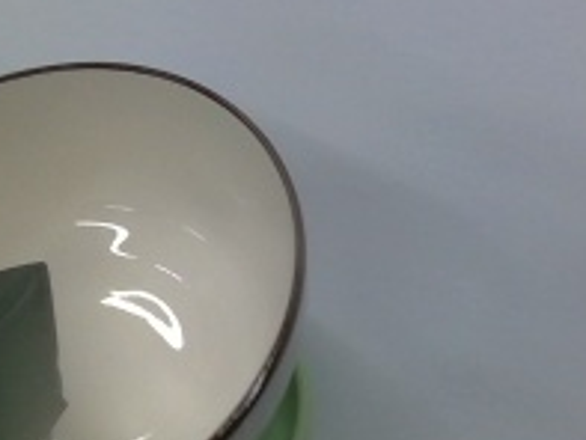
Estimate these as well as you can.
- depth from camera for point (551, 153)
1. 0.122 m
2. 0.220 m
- 2
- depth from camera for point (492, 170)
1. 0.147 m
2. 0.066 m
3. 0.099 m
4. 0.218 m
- 4
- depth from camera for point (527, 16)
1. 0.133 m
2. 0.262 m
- 2
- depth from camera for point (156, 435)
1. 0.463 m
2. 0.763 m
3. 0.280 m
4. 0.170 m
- 4
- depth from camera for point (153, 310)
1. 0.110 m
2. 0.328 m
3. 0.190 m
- 3
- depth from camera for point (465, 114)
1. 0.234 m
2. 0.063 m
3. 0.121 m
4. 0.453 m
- 1
